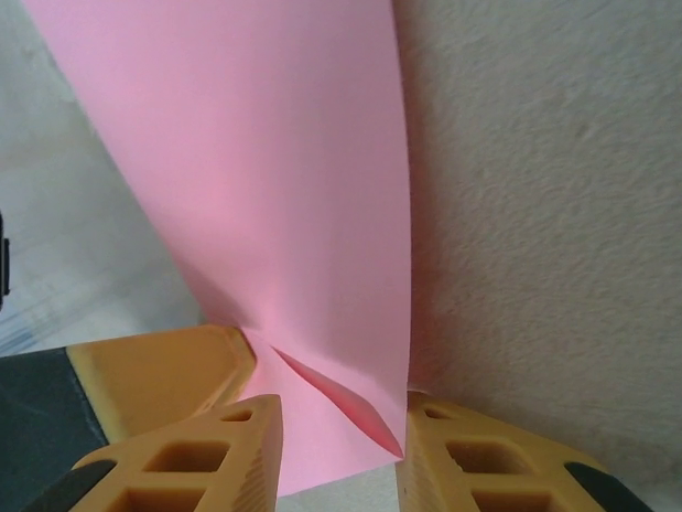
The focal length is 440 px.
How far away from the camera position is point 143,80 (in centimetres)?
10.9

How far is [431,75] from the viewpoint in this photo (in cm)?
6.2

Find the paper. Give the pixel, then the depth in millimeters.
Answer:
(262, 181), 97 millimeters

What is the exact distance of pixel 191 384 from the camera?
114 mm

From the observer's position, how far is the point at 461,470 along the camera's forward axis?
2.44 inches

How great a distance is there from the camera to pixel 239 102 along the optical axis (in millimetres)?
90

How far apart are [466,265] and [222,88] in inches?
2.45

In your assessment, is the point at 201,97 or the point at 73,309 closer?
the point at 201,97

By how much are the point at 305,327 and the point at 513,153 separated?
0.228ft

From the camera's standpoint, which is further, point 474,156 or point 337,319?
point 337,319

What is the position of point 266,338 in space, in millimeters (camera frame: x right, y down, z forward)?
(-22, 24, 129)

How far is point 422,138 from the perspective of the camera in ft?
0.22

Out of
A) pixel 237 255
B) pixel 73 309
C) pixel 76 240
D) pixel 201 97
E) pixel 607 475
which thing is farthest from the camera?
pixel 73 309

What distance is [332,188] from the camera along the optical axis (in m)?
0.08

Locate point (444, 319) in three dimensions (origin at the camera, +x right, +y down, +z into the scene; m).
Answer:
(0.020, 0.012, 0.083)

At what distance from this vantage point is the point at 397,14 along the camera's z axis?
61 millimetres

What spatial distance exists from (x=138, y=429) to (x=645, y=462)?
103 millimetres

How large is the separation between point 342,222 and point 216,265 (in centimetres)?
5.8
